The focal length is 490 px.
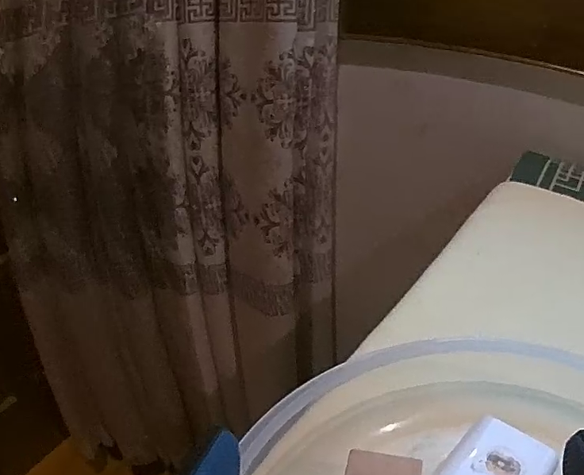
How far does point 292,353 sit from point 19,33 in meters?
0.646

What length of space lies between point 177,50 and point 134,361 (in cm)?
50.5

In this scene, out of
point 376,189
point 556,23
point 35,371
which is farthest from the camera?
point 35,371

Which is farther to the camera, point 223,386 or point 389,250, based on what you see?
point 223,386

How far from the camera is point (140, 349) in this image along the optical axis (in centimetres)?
77.3

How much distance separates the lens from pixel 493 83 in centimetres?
53.4

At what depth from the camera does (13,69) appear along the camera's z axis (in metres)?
0.601

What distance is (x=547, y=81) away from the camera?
0.489m

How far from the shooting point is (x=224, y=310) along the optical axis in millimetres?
757

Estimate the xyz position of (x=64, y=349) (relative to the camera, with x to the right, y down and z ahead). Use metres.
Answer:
(-0.431, 0.188, 0.824)

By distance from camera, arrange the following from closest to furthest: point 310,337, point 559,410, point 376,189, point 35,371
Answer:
point 559,410
point 376,189
point 310,337
point 35,371

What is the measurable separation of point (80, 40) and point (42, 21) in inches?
3.05

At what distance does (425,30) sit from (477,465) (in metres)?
0.539

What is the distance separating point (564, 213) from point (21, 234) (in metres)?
0.765

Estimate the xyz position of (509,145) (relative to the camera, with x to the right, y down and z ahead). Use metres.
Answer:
(0.259, -0.118, 0.550)

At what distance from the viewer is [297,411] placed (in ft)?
0.621

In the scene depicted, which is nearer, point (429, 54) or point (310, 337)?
point (429, 54)

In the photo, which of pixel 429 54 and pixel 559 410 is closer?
pixel 559 410

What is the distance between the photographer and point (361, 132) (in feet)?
2.238

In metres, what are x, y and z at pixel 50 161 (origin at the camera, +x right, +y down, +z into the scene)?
(-0.357, -0.117, 0.650)

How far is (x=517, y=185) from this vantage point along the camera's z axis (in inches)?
17.64

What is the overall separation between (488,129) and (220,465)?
0.557 m

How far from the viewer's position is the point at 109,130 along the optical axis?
618mm
